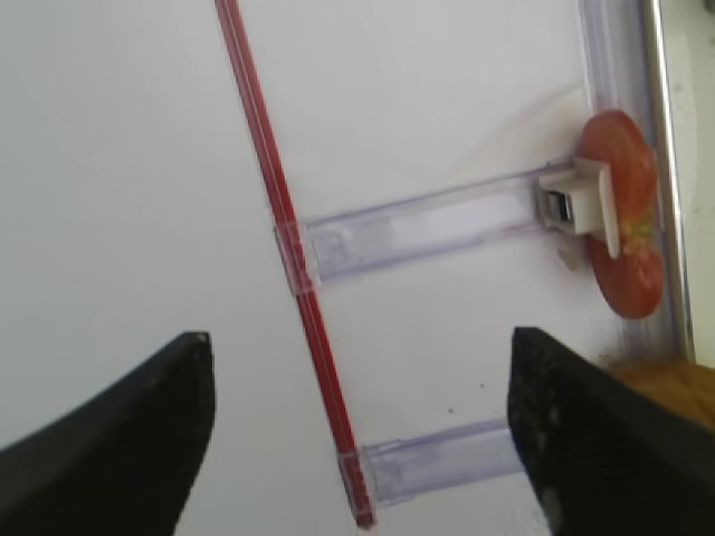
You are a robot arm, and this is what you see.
In camera coordinates, the point at (393, 239) has a depth of 286 mm.
The difference in camera distance, the point at (382, 460) minus the point at (260, 24), is 57 mm.
The camera is separated from the point at (227, 218) by 283 mm.
Going straight from the point at (393, 239) to the point at (79, 199) covers 161 mm.
The distance from the camera to the point at (32, 276) is 289 mm.
The point at (37, 207) sits 281 mm from the camera.
Measured from the camera, the point at (79, 199) is 280 mm away.
